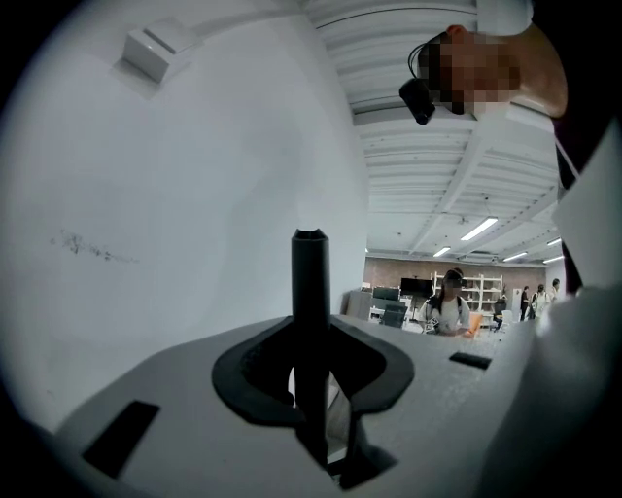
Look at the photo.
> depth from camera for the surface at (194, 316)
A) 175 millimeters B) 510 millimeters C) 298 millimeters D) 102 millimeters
A
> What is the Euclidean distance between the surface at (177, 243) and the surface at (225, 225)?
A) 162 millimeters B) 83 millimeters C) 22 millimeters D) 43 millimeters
B
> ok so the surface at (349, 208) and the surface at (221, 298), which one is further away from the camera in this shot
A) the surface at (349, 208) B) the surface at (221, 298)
A
